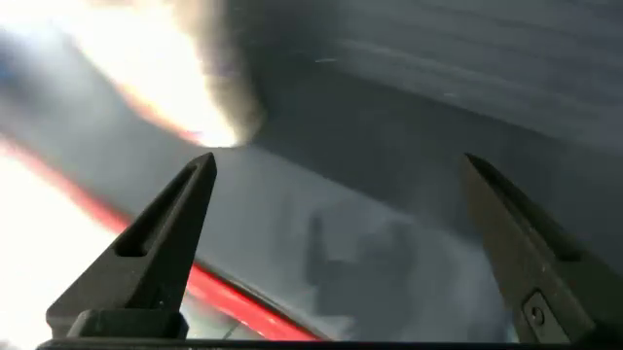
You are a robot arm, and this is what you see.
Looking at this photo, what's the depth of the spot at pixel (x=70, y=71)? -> Approximately 49.7 centimetres.
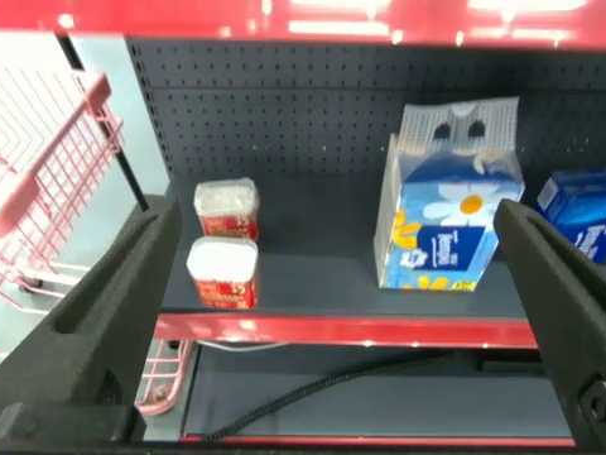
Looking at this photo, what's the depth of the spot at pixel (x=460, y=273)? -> Approximately 57.6 centimetres.
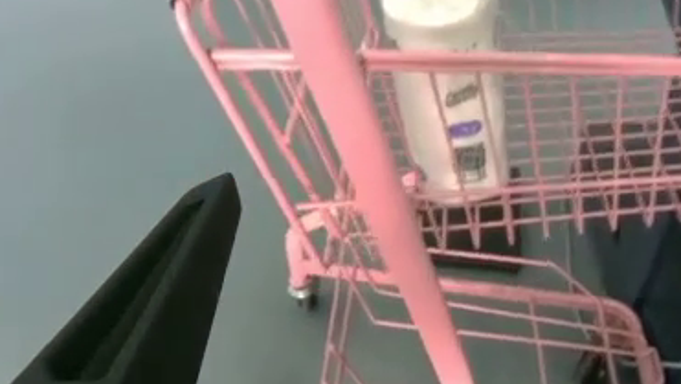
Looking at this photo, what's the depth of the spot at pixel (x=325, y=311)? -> Approximately 109.2 centimetres.
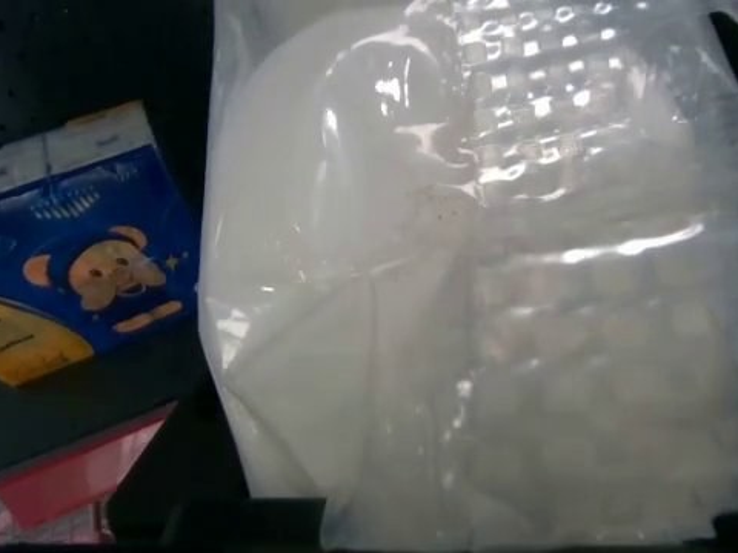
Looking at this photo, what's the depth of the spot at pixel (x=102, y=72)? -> Approximately 48.5 centimetres.
